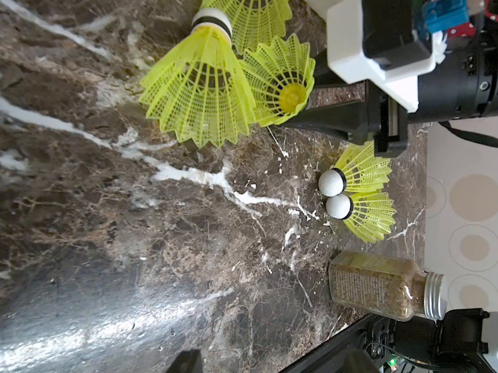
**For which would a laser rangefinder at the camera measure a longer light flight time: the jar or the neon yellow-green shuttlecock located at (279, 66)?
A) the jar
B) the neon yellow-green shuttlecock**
A

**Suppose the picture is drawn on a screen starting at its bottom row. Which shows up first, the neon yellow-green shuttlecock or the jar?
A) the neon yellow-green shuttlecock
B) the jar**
B

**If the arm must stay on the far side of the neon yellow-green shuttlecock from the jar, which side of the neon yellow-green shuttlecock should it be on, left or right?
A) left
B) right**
A

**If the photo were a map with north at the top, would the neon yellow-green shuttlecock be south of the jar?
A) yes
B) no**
B

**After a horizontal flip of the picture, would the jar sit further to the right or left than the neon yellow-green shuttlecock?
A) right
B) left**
B

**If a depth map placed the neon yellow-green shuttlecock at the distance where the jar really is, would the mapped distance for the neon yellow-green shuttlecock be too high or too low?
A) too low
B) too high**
B

